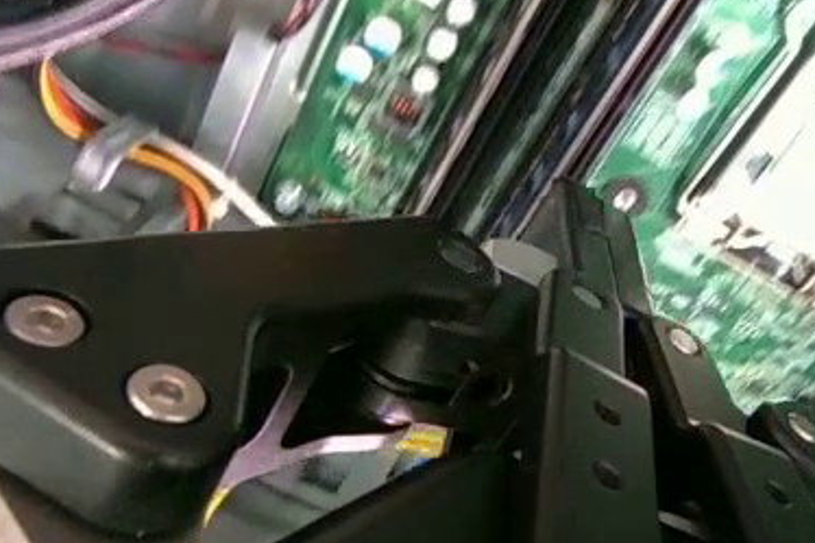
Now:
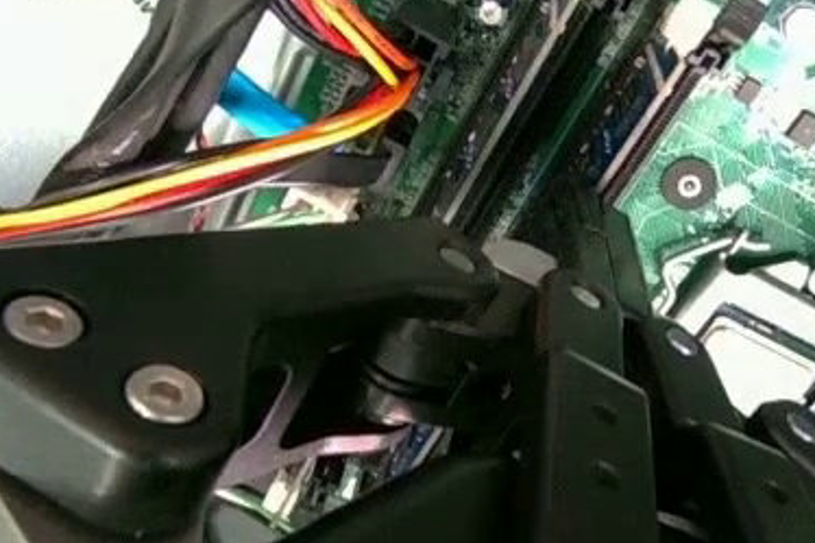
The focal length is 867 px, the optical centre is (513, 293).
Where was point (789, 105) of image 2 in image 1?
out of view
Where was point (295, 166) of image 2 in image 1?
out of view
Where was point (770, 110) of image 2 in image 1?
out of view
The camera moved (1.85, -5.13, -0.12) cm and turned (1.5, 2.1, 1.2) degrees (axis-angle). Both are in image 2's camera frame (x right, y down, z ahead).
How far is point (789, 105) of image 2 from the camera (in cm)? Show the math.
Same point in image 1: out of view, so can't triangulate
Depth ≈ 17.4 cm
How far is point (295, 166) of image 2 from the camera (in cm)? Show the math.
Same point in image 1: out of view, so can't triangulate
Depth ≈ 13.8 cm
